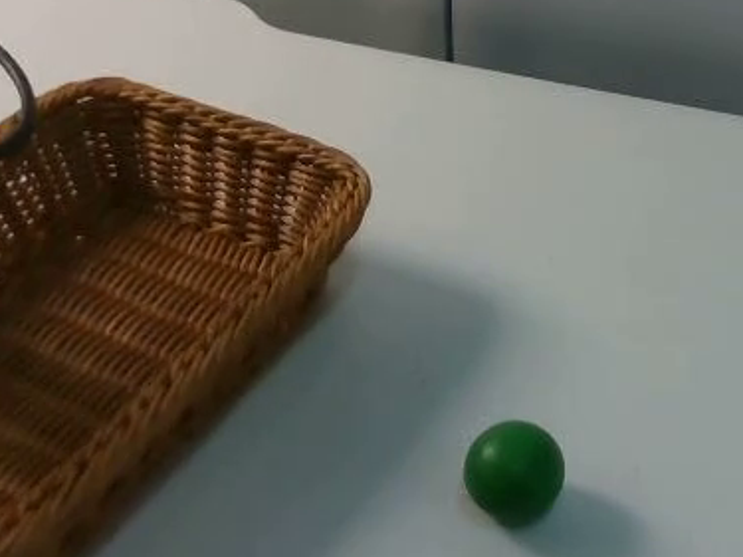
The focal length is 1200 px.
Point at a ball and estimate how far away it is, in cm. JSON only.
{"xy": [516, 472], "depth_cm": 51.6}
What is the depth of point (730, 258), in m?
0.682
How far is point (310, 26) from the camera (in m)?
0.921
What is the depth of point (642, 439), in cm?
57.8
